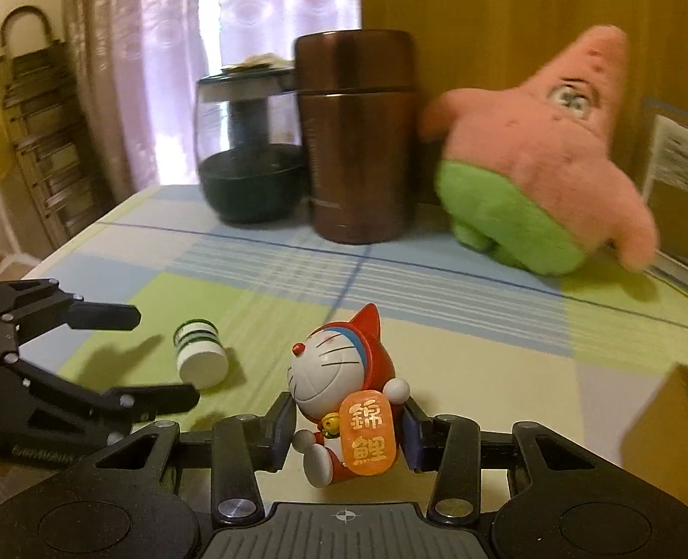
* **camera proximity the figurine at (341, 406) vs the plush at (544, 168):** the figurine
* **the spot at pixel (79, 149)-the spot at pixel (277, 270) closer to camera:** the spot at pixel (277, 270)
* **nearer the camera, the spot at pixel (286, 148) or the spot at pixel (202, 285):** the spot at pixel (202, 285)
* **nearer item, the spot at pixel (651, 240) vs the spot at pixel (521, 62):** the spot at pixel (651, 240)
